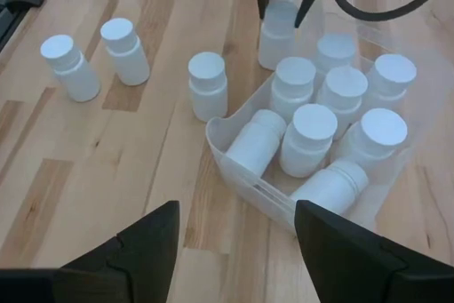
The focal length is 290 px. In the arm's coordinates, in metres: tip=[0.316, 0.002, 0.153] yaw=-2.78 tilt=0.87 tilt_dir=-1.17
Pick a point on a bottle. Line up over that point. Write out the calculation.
Bottle: at (62, 54)
Going straight down, the gripper lands at: (230, 274)
Gap right in the picture ≈ -0.171 m
Gap up in the picture ≈ 0.205 m
Picture right, in the arm's axes = (cos(yaw), sin(yaw)) = (cos(-2.78), sin(-2.78)) = (-0.935, -0.354)
Picture up, in the arm's axes = (-sin(yaw), cos(yaw)) = (0.354, -0.935)
Move = gap right · picture right + gap up · picture up = -0.171 · (-0.935, -0.354) + 0.205 · (0.354, -0.935) = (0.232, -0.131) m
New position = tip + move = (0.316, 0.002) + (0.232, -0.131) = (0.548, -0.129) m
Length of the move = √(0.232² + (-0.131)²) = 0.266 m
Lined up before the move (within 0.02 m)? 0.266 ≥ 0.02, so no
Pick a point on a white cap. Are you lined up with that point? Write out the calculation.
White cap: at (119, 36)
Going straight down, the gripper lands at: (230, 274)
Gap right in the picture ≈ -0.113 m
Gap up in the picture ≈ 0.227 m
Picture right, in the arm's axes = (cos(yaw), sin(yaw)) = (cos(-2.78), sin(-2.78)) = (-0.935, -0.354)
Picture up, in the arm's axes = (-sin(yaw), cos(yaw)) = (0.354, -0.935)
Move = gap right · picture right + gap up · picture up = -0.113 · (-0.935, -0.354) + 0.227 · (0.354, -0.935) = (0.186, -0.172) m
New position = tip + move = (0.316, 0.002) + (0.186, -0.172) = (0.502, -0.170) m
Length of the move = √(0.186² + (-0.172)²) = 0.253 m
Lined up (within 0.02 m)? 0.253 ≥ 0.02, so no
